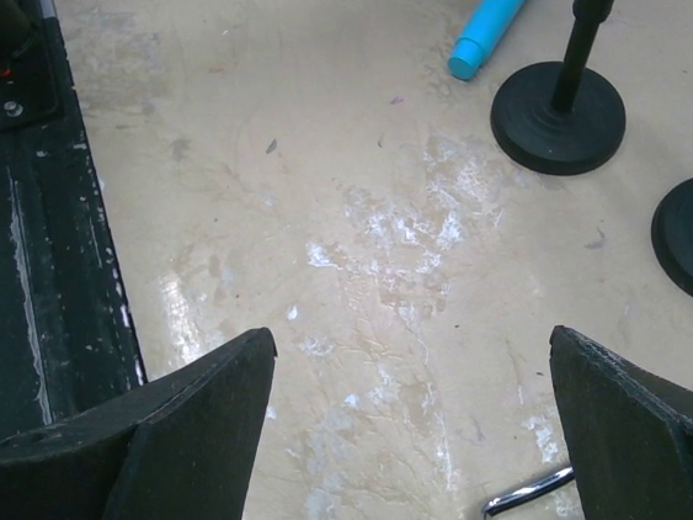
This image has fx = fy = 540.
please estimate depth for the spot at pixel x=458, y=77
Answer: about 46.1 centimetres
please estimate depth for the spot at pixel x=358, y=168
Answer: about 43.8 centimetres
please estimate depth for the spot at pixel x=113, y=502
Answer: about 7.7 centimetres
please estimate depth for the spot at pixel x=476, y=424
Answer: about 33.8 centimetres
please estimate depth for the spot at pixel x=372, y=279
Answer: about 39.3 centimetres
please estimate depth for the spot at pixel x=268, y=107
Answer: about 47.9 centimetres
